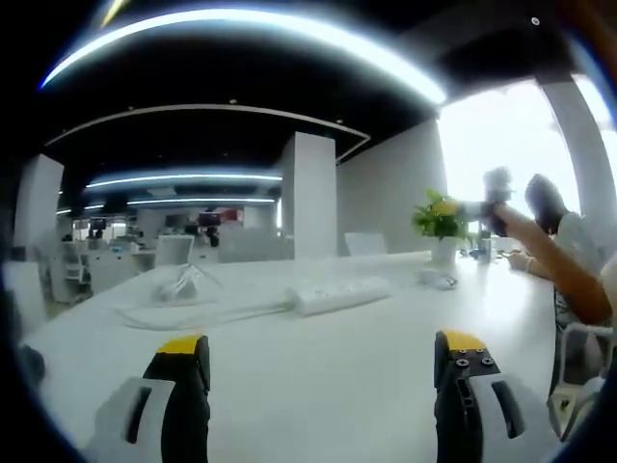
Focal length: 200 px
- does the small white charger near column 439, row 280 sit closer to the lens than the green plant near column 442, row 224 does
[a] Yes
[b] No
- [a]
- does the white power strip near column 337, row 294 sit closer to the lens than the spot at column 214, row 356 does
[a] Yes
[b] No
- [b]
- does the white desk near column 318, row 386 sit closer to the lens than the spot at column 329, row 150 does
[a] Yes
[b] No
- [a]
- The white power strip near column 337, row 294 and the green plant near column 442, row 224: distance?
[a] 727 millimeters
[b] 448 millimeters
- [a]
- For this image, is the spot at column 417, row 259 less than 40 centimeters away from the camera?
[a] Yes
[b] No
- [b]
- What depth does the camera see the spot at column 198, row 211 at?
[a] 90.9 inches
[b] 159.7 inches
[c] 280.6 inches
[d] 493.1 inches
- [b]
